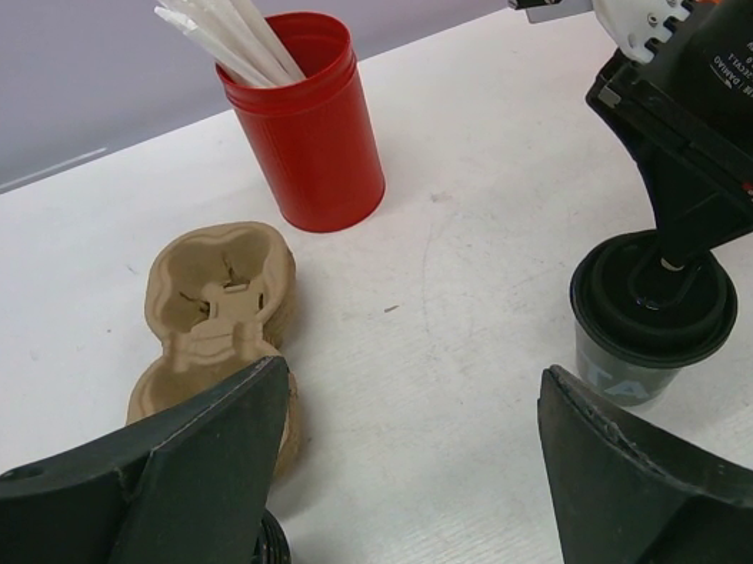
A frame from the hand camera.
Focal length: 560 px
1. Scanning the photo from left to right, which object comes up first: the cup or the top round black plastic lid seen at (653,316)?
the cup
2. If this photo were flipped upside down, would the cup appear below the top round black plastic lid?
yes
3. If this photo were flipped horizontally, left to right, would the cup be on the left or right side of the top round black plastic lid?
right
